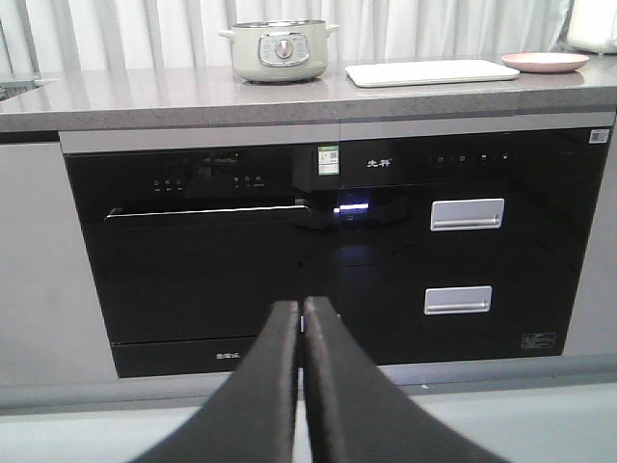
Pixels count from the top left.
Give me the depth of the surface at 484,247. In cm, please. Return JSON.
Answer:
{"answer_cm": 114.2}
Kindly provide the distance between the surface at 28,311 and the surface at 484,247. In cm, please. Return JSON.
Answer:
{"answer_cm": 110.3}
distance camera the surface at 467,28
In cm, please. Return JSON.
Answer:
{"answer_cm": 154.1}
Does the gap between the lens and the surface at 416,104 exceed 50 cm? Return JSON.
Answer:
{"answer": true}
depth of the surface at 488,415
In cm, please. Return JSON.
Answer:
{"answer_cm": 124.5}
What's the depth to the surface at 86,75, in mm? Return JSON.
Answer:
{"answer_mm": 1453}
